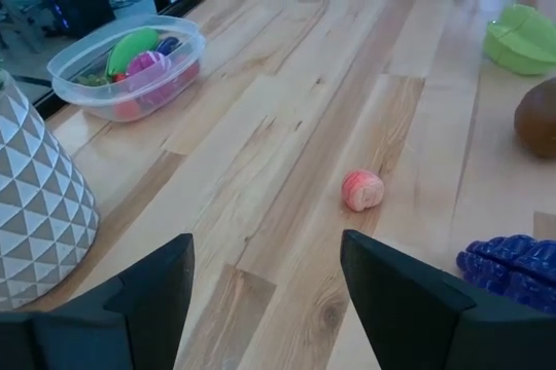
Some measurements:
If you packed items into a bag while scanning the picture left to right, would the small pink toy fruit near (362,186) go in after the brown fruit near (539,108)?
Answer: no
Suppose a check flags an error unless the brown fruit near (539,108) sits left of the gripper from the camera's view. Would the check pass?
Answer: no
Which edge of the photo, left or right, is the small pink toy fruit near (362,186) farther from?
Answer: left
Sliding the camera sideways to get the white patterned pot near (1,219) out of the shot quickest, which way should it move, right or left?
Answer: right
